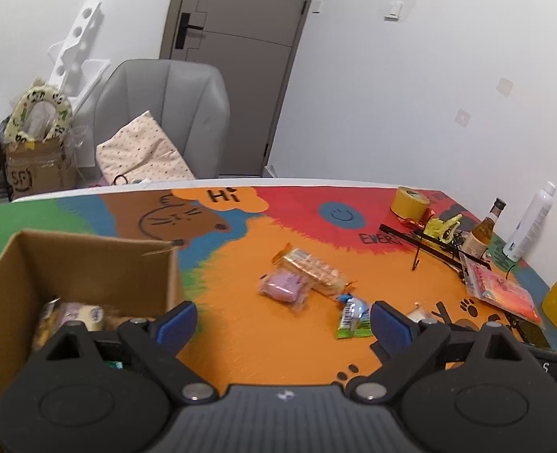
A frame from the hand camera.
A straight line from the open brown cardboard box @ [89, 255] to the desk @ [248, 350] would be 0.18 metres long.
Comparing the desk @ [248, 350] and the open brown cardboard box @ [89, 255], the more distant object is the desk.
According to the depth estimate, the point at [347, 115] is 1.37 metres from the camera.
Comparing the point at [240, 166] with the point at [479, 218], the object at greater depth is the point at [240, 166].
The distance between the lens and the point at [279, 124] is 2.02 metres.
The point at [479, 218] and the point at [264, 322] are 0.84 metres apart.
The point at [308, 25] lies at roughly 1.61 metres from the camera.
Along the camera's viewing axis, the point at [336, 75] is 1.42 metres out.
